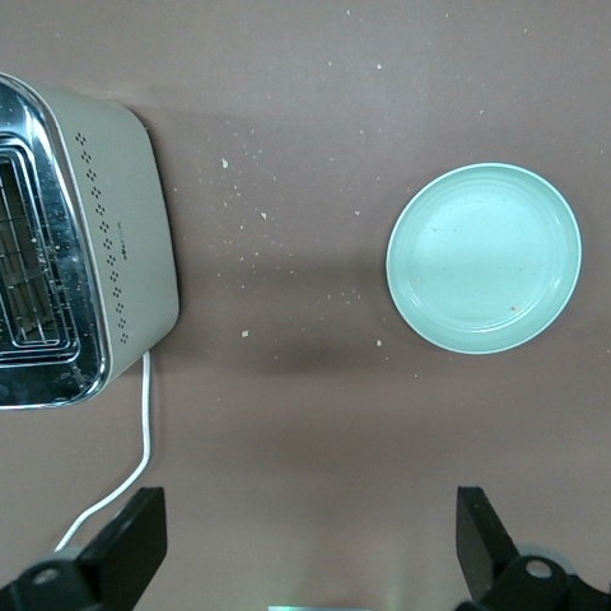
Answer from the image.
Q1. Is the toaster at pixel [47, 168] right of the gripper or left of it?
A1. left

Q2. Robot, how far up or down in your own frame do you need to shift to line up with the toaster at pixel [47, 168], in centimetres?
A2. up: 14.4 cm

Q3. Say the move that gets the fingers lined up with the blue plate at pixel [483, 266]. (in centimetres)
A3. right: 15.7 cm and up: 7.7 cm

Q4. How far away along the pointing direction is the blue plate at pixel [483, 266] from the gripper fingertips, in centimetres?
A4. 36.6 cm

